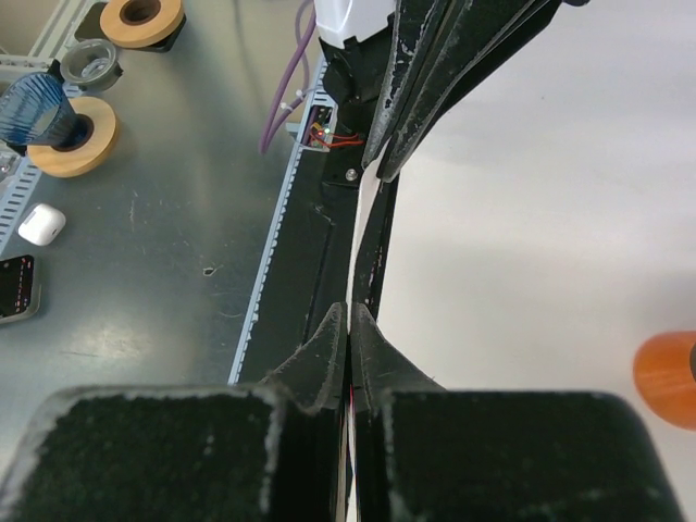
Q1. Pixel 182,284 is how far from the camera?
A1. 48.2 cm

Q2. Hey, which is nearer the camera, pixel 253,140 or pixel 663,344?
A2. Pixel 663,344

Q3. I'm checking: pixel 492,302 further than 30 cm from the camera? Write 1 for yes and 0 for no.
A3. 1

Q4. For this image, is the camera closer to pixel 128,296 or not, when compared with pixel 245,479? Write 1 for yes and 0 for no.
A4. 0

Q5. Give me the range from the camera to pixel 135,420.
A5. 3.2 cm

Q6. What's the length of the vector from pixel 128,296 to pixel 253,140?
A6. 24.3 cm

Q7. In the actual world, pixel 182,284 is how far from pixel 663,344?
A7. 49.5 cm

